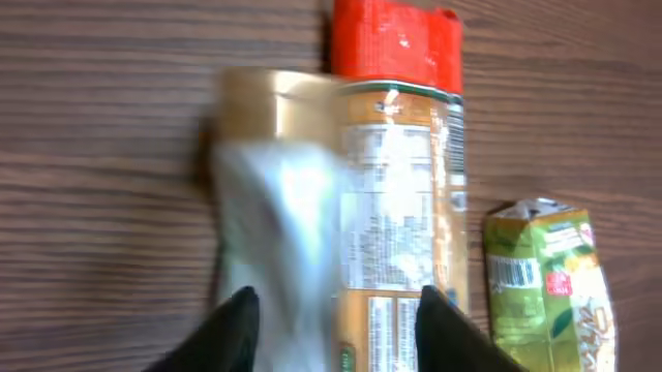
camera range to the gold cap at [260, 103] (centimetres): 13.6
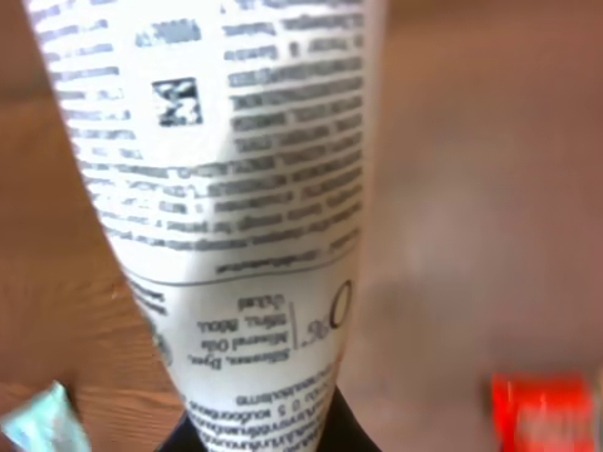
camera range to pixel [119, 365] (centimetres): 43.7
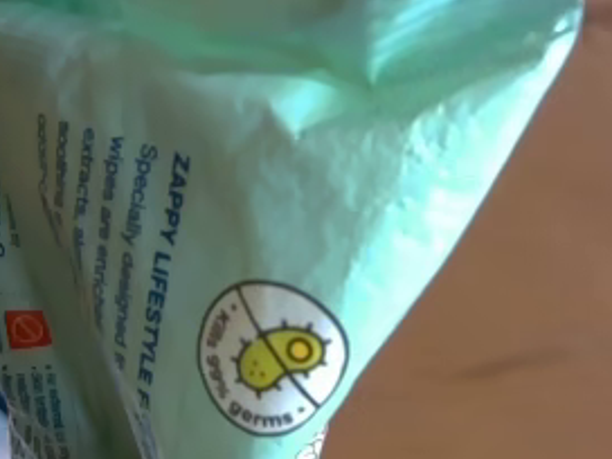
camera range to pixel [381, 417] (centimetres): 25.3
